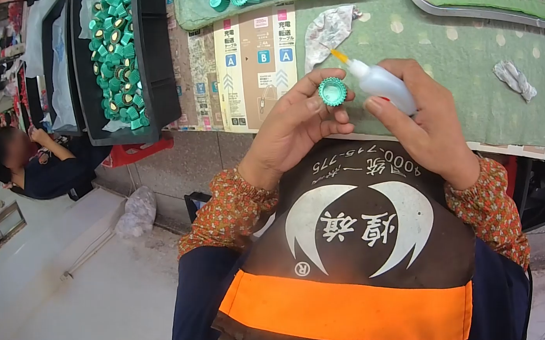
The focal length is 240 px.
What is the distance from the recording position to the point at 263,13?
0.30 meters

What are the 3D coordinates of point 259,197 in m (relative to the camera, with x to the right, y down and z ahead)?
(-0.019, 0.040, 0.343)

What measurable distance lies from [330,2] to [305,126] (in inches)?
7.15

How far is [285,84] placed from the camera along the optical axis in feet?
1.12

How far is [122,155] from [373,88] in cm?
135.8

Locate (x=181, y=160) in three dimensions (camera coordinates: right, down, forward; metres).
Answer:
(-0.654, -0.059, 1.629)

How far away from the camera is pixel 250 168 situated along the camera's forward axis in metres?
0.32

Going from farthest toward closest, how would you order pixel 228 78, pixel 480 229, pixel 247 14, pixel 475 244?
pixel 228 78 > pixel 247 14 > pixel 480 229 > pixel 475 244

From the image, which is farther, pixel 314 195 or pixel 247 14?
pixel 247 14

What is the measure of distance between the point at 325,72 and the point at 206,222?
0.28 meters

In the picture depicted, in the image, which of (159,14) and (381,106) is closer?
(381,106)

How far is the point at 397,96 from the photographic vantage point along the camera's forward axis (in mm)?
196

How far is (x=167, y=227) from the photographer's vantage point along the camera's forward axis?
196.3cm

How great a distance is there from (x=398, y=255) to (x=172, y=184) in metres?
1.84

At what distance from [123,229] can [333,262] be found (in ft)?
6.69

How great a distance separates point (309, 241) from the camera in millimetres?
236

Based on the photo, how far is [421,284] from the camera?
16.9 centimetres

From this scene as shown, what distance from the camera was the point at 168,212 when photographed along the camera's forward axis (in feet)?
6.30

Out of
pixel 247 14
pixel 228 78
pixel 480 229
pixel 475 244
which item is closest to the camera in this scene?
pixel 475 244

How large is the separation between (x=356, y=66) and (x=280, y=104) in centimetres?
11.3

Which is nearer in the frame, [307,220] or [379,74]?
[379,74]

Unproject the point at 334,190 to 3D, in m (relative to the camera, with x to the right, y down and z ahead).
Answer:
(0.072, 0.025, 0.273)

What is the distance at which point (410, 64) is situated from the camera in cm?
17.5
